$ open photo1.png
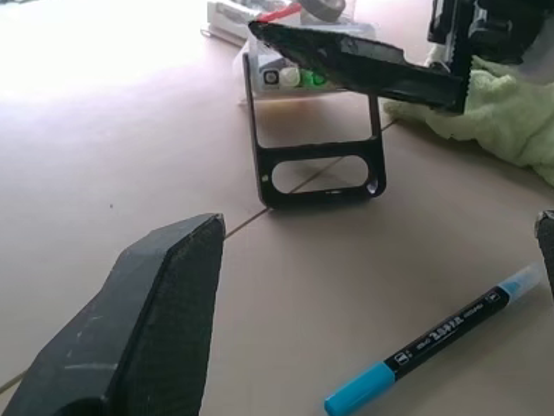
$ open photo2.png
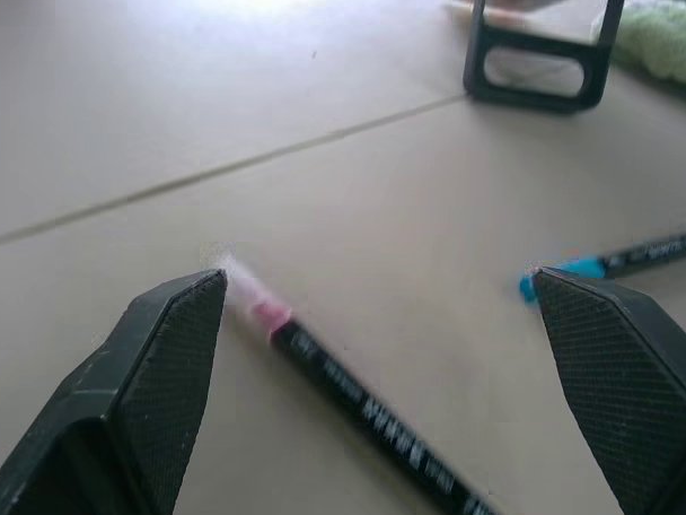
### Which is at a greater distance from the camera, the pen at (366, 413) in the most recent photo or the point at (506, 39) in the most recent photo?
The point at (506, 39) in the most recent photo.

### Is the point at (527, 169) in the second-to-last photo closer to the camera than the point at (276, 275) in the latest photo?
No.

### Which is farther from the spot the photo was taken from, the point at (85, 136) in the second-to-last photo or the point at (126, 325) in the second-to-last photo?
The point at (85, 136) in the second-to-last photo.

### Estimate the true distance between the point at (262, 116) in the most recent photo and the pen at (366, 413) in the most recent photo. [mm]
146 mm.

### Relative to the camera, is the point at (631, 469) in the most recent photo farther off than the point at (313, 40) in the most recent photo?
No.

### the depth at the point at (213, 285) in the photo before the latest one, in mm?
93 mm.

